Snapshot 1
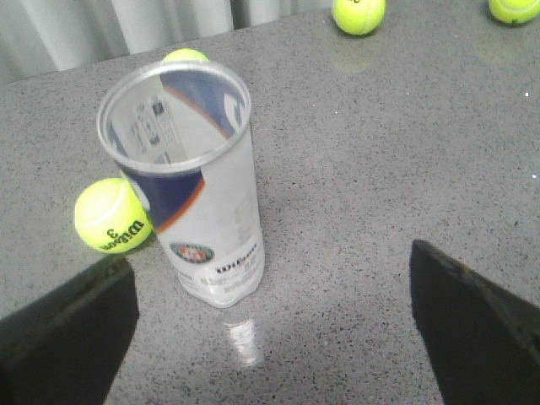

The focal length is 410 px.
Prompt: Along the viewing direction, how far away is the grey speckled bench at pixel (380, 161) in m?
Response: Approximately 0.442 m.

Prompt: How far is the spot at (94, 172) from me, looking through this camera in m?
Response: Estimated at 0.446 m.

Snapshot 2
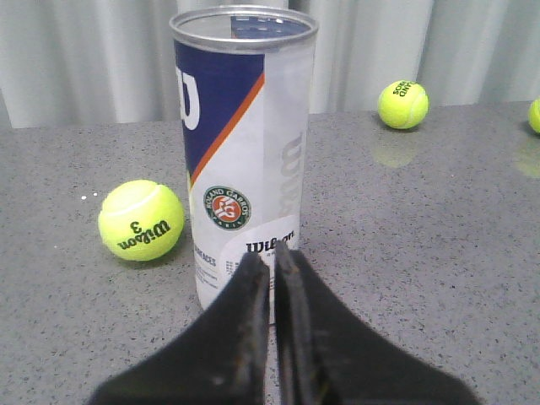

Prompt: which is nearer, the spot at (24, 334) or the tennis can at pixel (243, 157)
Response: The tennis can at pixel (243, 157) is the nearer one.

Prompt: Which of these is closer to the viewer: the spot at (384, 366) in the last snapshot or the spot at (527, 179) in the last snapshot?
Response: It looks like the spot at (384, 366) in the last snapshot is nearer.

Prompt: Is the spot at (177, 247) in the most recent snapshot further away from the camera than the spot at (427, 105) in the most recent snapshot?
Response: No

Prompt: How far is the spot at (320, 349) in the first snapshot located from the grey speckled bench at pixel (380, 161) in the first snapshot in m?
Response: My estimate is 0.205 m.

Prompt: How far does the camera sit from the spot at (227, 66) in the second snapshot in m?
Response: It's about 0.186 m away.

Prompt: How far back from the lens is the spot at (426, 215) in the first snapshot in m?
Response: About 0.401 m from the camera.

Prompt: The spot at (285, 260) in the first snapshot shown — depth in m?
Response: Looks like 0.381 m.

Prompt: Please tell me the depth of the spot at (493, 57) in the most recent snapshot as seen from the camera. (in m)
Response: That's 0.660 m.

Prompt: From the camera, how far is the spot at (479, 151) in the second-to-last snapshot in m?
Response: It's about 0.443 m away.

